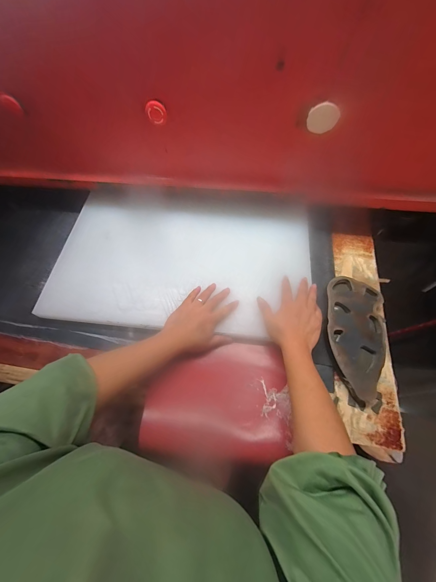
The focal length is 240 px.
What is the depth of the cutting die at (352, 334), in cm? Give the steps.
Edge pixels: (359, 280), (359, 407)
Actual size ≈ 25.5 cm
Size in the image = 407 − 280 = 127 px
Depth = focal length × actual size / size in the image = 240 × 25.5 / 127 = 48.2 cm
